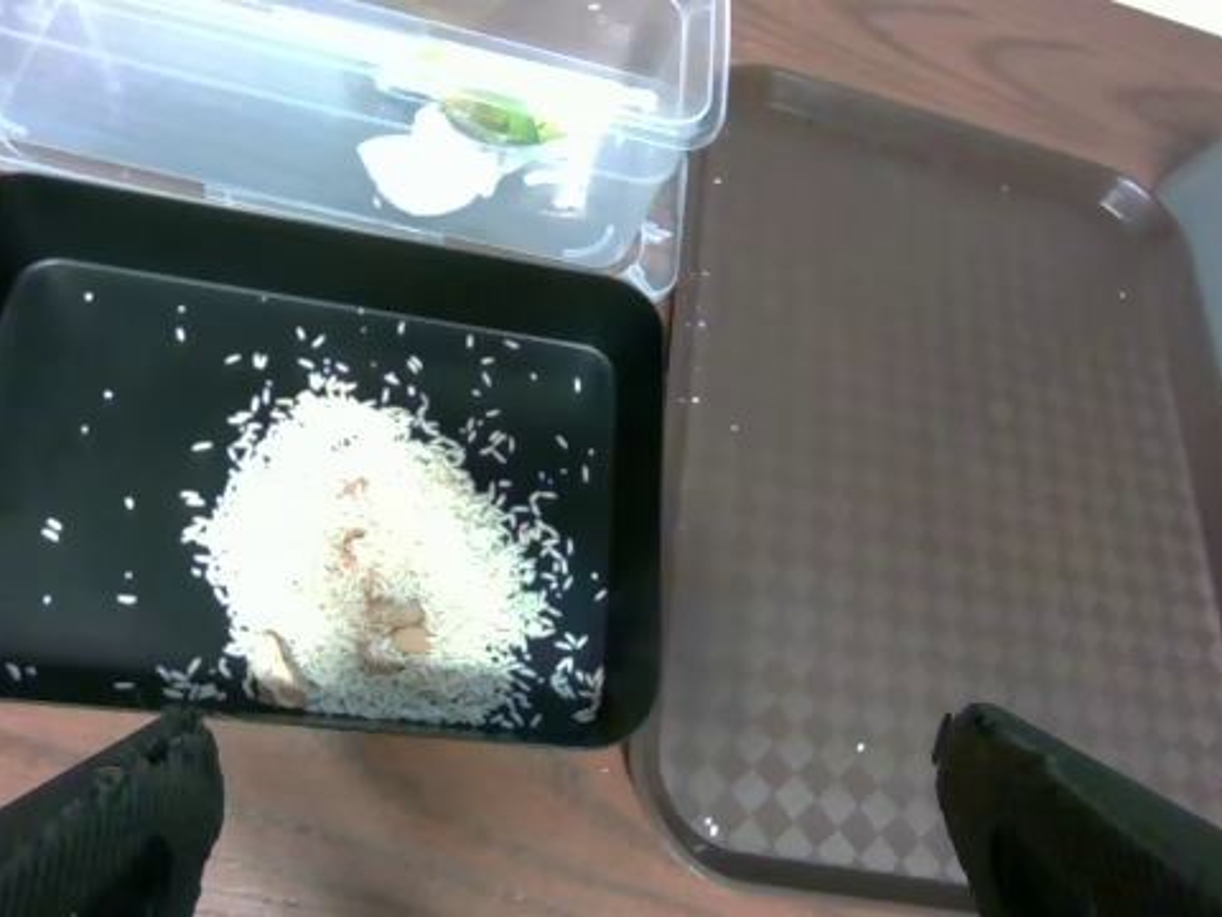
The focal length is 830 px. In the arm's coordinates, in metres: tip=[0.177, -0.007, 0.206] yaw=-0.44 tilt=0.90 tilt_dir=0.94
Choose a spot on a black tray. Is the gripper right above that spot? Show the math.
Black tray: pixel (39, 398)
Where the gripper would land: (425, 806)
Gap right in the image ≈ -0.157 m
Gap up in the image ≈ 0.141 m
Image right, in the arm's axes = (cos(yaw), sin(yaw)) = (cos(-0.44), sin(-0.44)) = (0.905, -0.426)
Image up, in the arm's axes = (-sin(yaw), cos(yaw)) = (0.426, 0.905)
Move = gap right · image right + gap up · image up = -0.157 · (0.905, -0.426) + 0.141 · (0.426, 0.905) = (-0.082, 0.194) m
Goal = tip + move = (0.177, -0.007) + (-0.082, 0.194) = (0.095, 0.187) m
Distance to move = √((-0.082)² + 0.194²) = 0.211 m
Lined up (within 0.02 m)? 0.211 ≥ 0.02, so no
